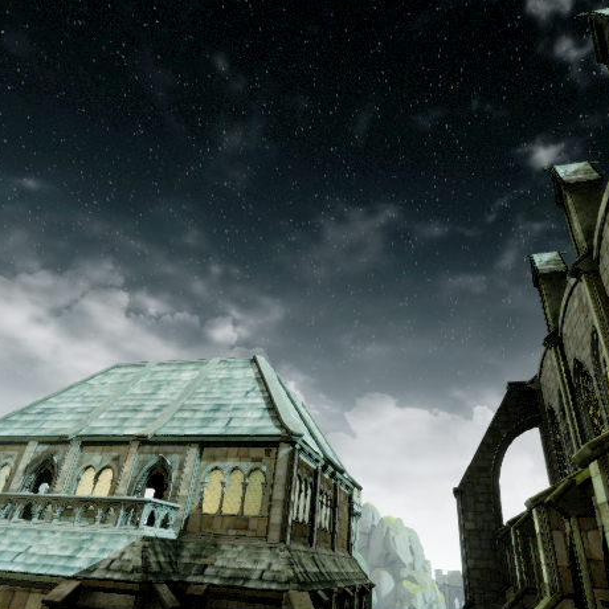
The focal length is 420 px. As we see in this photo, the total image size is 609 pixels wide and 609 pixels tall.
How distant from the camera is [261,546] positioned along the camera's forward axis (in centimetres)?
1642

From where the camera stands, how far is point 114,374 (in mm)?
27984

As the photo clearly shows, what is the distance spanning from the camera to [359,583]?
914 inches

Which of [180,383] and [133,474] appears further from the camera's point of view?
[180,383]

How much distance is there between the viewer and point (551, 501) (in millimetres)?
8612

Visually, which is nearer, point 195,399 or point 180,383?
point 195,399

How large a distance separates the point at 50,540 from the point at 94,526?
5.00 ft

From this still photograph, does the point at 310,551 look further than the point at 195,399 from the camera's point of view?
No

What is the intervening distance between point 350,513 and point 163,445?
14108 mm

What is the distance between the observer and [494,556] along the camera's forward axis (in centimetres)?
2015

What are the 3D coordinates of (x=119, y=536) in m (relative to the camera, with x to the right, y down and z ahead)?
(-6.66, 8.48, 15.89)

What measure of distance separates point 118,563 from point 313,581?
279 inches

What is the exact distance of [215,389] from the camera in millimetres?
23538

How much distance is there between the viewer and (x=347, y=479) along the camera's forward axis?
88.0ft

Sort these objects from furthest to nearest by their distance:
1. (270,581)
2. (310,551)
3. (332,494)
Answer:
(332,494)
(310,551)
(270,581)

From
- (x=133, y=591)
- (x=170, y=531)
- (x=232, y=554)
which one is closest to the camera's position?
(x=133, y=591)

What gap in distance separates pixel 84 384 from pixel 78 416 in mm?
3980

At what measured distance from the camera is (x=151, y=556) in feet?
50.3

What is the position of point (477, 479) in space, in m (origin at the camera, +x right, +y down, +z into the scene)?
(9.32, 9.43, 22.11)

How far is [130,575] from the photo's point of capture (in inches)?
557

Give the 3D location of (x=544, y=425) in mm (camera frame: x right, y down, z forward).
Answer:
(13256, 6682, 22413)

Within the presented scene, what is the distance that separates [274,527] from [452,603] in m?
75.6

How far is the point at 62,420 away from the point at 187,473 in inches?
365
